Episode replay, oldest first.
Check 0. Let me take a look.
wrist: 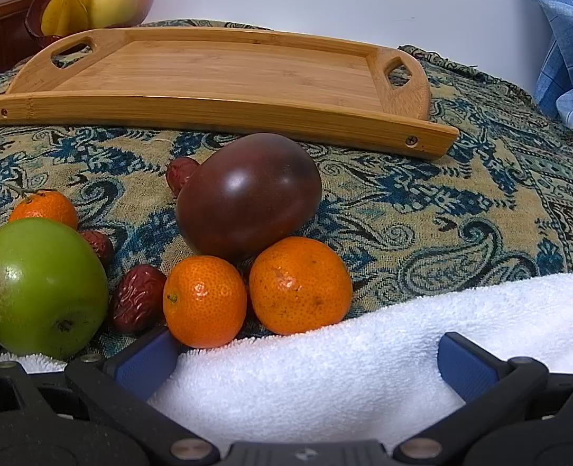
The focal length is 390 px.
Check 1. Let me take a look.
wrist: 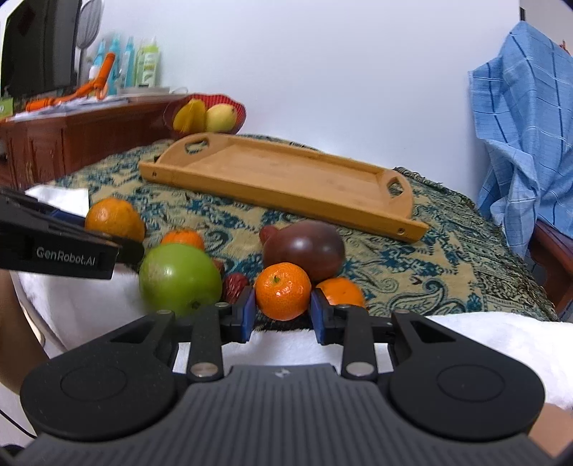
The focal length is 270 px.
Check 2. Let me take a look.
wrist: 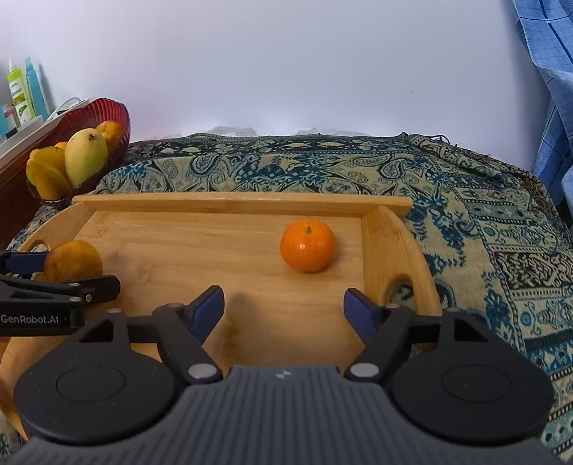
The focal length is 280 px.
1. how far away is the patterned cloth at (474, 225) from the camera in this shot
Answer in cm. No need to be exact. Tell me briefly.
About 22 centimeters.
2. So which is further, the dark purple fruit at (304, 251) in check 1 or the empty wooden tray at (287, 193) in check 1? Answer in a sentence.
The empty wooden tray is the farther one.
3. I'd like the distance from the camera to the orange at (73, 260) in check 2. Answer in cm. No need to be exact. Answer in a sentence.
The orange at (73, 260) in check 2 sits about 16 centimeters away.
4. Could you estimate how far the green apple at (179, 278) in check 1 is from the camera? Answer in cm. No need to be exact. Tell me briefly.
Somewhere near 15 centimeters.
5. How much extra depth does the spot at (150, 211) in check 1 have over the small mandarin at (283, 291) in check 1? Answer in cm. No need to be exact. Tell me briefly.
Looks like 14 centimeters.
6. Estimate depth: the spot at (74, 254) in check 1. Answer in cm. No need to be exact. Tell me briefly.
9 centimeters.
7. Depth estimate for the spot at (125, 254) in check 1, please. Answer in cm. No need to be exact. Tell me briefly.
Close to 16 centimeters.
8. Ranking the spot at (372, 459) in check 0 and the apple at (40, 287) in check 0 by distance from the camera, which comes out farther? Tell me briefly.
The apple at (40, 287) in check 0, by depth.
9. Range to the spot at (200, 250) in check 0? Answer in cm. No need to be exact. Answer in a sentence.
It's about 16 centimeters away.
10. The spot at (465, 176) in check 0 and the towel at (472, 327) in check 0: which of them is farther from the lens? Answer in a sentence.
The spot at (465, 176) in check 0 lies farther out.
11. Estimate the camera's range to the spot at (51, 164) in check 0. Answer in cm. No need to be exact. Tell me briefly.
Estimated at 23 centimeters.
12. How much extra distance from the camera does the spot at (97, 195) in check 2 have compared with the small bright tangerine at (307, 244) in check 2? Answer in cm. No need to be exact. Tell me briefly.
9 centimeters.
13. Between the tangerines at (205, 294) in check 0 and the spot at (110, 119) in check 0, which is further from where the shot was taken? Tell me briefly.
Looks like the spot at (110, 119) in check 0.
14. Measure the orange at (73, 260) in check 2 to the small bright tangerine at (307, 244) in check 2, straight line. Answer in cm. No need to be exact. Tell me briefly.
About 17 centimeters, straight-line.
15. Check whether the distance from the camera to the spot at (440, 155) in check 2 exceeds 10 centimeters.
Yep
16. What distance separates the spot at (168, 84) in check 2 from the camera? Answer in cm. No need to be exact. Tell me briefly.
About 46 centimeters.
